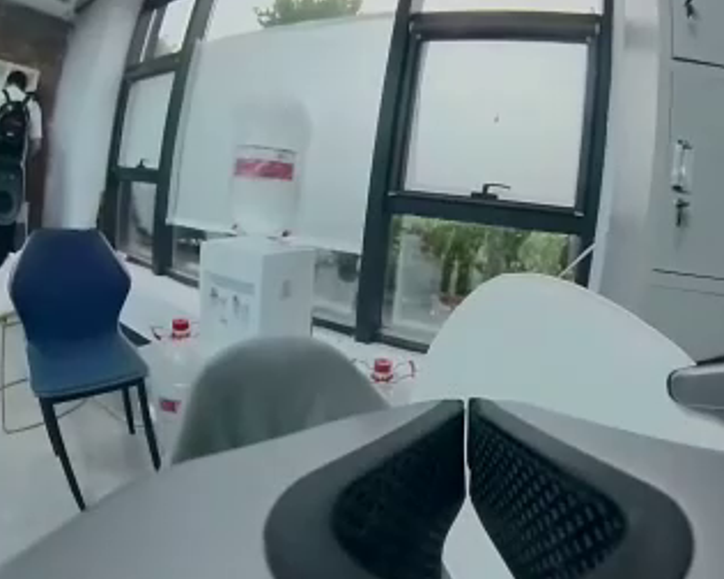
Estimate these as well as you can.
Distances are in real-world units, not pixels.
Between point column 325, row 295 and point column 653, row 217, what's the distance?
1.63 m
In this picture, how far from the camera is point column 249, row 125?
1.10 m
How far is it from point column 463, row 253 over to point column 249, row 125?
1.02 m
How far from the camera would you say point column 653, row 217 is?
0.52 m
I need to know which of point column 421, row 159 and point column 325, row 295 is farther from the camera.
point column 325, row 295
What depth does the camera see point column 559, row 10 at?
1.06 m
What's the camera depth reading for point column 463, row 253?
1.53 m
I need the actual distance from point column 421, row 159 to point column 559, row 10, not the on-screen one.
0.96 m
